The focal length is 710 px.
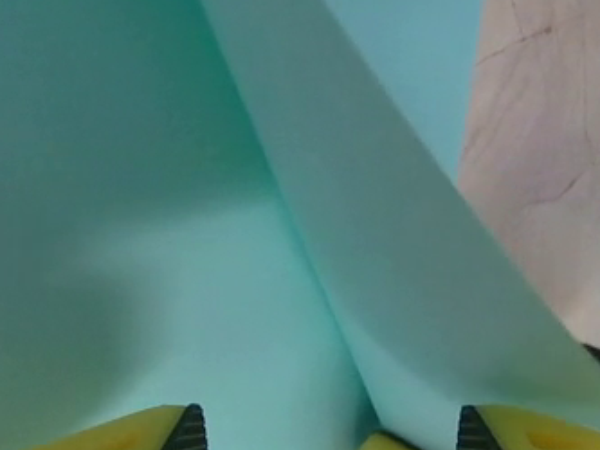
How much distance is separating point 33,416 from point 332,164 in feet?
0.167

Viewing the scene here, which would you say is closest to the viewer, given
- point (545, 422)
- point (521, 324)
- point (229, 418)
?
point (545, 422)

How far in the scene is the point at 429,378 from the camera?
0.116 metres

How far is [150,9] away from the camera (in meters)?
0.080

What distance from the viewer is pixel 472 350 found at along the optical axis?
107 mm

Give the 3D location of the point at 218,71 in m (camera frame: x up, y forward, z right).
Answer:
(0.020, 0.091, -0.010)

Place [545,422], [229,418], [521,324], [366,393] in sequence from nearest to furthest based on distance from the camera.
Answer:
[545,422] → [521,324] → [229,418] → [366,393]

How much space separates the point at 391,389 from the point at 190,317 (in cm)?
4.4

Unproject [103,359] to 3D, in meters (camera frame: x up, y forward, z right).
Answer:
(-0.018, 0.099, -0.027)

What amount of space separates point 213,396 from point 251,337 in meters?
0.011

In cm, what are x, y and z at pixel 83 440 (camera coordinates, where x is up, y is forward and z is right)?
(-2.4, 8.1, -2.4)

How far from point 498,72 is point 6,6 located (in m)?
0.096

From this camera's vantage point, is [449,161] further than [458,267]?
Yes

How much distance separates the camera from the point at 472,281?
9.9cm

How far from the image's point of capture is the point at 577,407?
11.0 centimetres

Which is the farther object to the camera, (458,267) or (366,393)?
(366,393)

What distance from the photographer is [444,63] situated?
12.3 centimetres

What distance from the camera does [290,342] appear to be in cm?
12.8

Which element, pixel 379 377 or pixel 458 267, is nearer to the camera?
pixel 458 267

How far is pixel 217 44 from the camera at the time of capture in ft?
0.288

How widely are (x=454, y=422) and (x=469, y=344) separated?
0.023 m

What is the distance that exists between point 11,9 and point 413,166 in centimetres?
4.9

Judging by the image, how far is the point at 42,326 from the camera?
0.294ft
